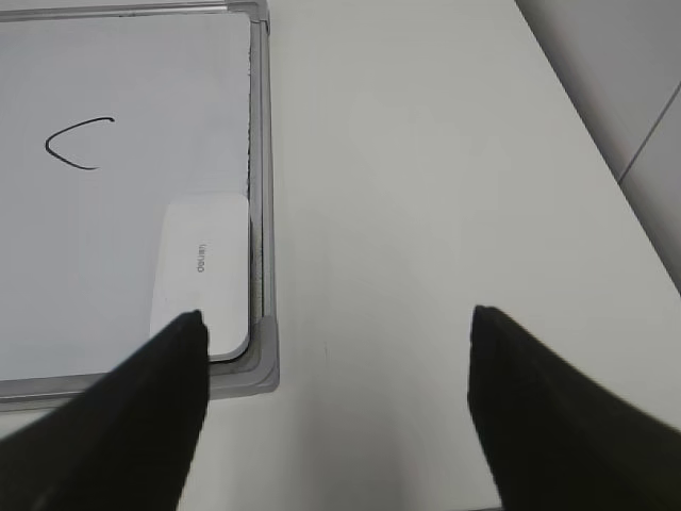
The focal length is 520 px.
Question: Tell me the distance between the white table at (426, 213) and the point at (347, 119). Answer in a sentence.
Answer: My estimate is 0.128 m.

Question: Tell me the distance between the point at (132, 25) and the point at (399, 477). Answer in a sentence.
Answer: My estimate is 0.516 m.

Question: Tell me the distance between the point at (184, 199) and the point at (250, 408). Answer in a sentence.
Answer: My estimate is 0.163 m.

